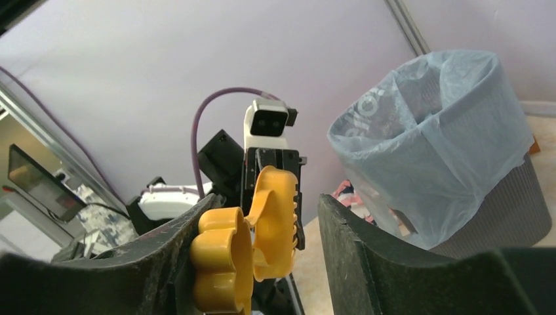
### Work out how far the spot at [302, 284] is from the camera's viewpoint.
Around 713 millimetres

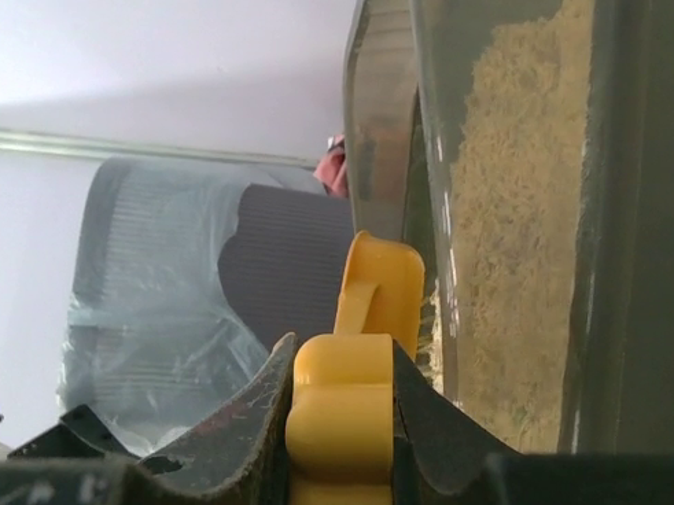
### Work out how far the spot at [45, 67] is from the camera's viewpoint.
Around 858 millimetres

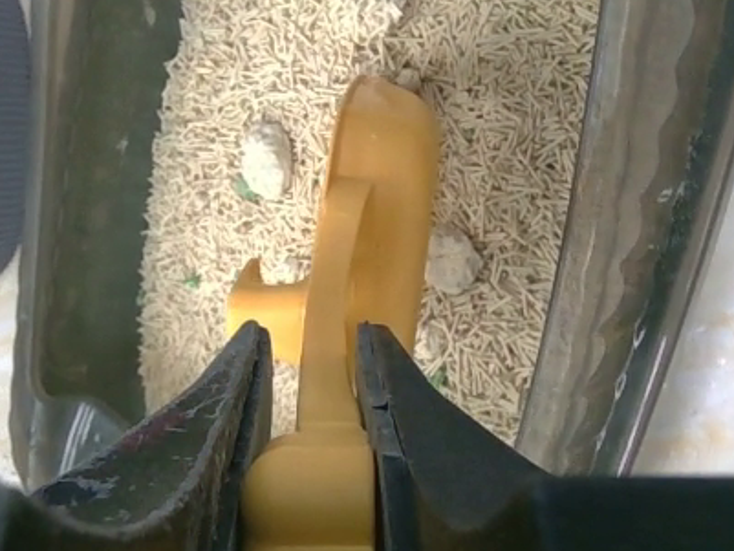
### Work out how far the spot at [277, 110] is from the camera's viewpoint.
Around 333 millimetres

